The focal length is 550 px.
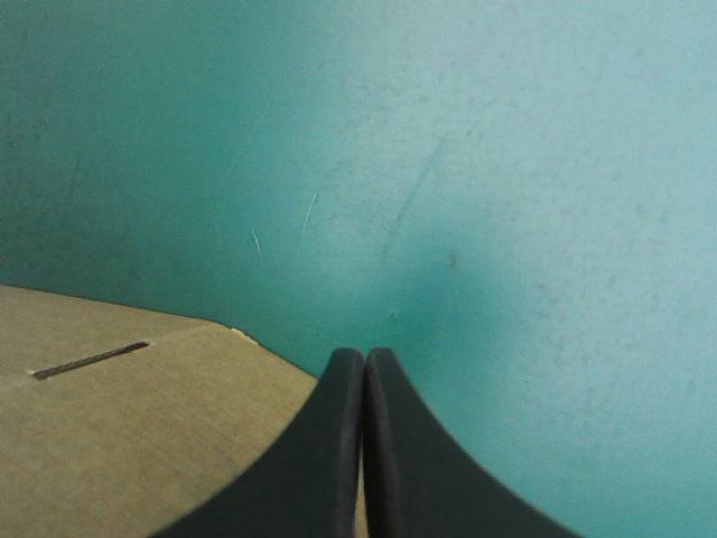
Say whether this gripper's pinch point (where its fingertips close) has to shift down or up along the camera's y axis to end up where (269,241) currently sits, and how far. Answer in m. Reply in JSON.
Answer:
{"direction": "up", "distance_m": 0.033}

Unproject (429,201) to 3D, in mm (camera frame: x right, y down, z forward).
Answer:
(33, -19, 255)

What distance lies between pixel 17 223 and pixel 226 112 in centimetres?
12.5

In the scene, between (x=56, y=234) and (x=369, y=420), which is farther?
(x=56, y=234)

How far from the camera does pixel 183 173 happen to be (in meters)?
0.27

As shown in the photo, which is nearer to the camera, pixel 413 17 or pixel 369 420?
pixel 369 420

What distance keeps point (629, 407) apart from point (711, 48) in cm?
15.7

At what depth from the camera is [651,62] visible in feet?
0.79

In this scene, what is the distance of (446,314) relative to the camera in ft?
0.83

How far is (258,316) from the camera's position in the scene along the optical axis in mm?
269

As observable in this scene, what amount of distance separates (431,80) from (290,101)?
67 mm

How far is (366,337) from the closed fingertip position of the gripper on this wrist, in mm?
139

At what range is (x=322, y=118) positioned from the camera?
0.26 metres

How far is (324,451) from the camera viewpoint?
0.259ft

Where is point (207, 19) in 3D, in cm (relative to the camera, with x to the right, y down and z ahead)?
(-7.2, -10.8, 27.0)

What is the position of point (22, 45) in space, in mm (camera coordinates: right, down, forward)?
(-171, -101, 286)

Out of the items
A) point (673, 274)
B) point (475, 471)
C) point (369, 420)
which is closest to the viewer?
point (475, 471)

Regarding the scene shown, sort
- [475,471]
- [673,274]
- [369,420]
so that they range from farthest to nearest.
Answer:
1. [673,274]
2. [369,420]
3. [475,471]

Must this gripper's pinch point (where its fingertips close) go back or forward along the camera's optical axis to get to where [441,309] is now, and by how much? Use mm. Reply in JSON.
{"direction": "forward", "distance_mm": 133}

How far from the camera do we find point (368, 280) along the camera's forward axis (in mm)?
260

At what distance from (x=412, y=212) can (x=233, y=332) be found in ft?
0.34

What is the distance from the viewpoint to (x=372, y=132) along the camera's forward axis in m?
0.26

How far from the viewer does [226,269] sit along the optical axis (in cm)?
27.1

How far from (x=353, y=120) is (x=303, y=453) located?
201mm

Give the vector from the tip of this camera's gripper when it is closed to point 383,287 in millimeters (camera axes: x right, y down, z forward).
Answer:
(11, -11, 137)

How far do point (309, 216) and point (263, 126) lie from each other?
49 mm
